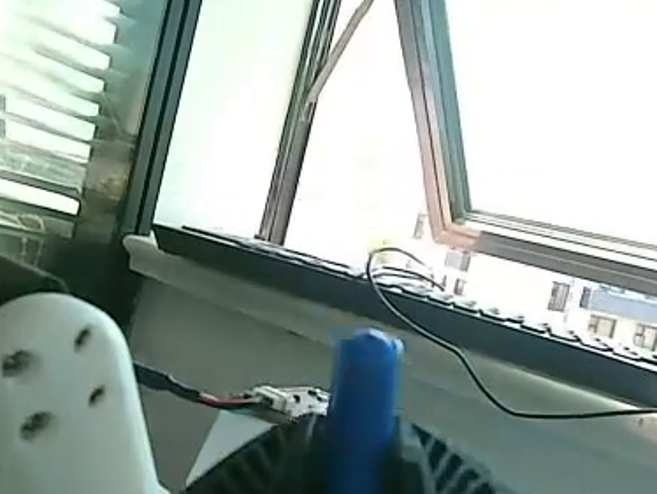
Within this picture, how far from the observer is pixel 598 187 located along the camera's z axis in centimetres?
96.8

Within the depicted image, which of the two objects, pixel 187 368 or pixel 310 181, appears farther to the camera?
pixel 310 181

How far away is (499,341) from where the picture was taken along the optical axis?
485mm

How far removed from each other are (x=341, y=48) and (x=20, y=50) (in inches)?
14.48

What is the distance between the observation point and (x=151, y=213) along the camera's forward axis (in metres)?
0.816

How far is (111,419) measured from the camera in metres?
0.139

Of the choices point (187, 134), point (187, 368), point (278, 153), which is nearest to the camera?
point (187, 368)

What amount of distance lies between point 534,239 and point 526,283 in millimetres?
64

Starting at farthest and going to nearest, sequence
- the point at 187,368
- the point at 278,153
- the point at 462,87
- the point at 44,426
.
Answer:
1. the point at 462,87
2. the point at 278,153
3. the point at 187,368
4. the point at 44,426

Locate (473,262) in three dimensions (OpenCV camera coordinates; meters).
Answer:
(0.210, 0.023, 1.133)

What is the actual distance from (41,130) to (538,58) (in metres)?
0.560

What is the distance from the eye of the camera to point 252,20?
85.5 centimetres

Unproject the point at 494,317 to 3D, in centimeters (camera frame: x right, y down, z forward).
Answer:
(10.5, 4.5, 49.4)

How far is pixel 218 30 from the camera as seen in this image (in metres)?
0.826

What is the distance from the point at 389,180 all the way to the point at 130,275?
1.368ft

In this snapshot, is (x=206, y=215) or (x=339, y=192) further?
(x=339, y=192)

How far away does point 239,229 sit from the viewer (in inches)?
35.94

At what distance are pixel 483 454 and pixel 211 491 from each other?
0.430 m

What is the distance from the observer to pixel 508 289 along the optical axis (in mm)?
1091

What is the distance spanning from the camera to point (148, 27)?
794 millimetres

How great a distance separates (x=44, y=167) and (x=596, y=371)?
549 mm

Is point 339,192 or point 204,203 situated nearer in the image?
point 204,203

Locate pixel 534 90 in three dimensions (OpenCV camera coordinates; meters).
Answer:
(0.255, -0.194, 0.971)
